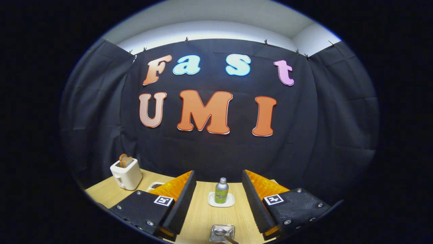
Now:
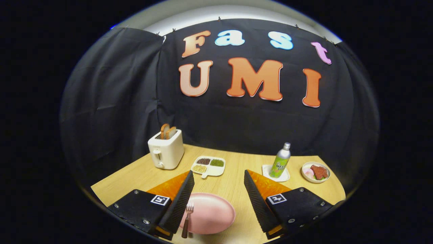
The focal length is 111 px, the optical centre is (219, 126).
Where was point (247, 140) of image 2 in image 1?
[198, 169]
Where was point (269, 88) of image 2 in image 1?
[216, 122]
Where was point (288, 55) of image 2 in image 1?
[241, 83]
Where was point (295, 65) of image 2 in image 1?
[247, 94]
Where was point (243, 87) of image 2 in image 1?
[191, 121]
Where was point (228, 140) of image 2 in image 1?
[181, 168]
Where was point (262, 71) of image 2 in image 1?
[211, 104]
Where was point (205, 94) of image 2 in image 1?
[159, 126]
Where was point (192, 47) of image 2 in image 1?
[152, 75]
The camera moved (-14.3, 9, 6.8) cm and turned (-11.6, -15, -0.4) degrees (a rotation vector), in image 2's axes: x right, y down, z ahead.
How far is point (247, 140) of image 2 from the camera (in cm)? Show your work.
Same point in image 1: (198, 169)
Lens distortion: too large to triangulate
Estimated depth ≈ 76.3 cm
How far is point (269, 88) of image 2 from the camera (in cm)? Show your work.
Same point in image 1: (216, 122)
Lens distortion: too large to triangulate
Estimated depth ≈ 59.8 cm
